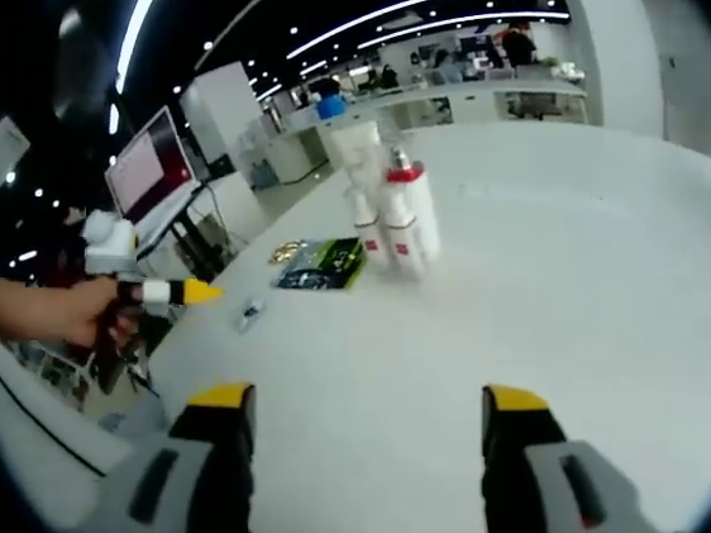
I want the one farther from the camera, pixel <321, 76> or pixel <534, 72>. Pixel <321, 76>
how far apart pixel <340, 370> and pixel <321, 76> 241.0 inches
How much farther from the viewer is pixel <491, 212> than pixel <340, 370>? 4.4 inches
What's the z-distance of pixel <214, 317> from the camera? 17.0 inches
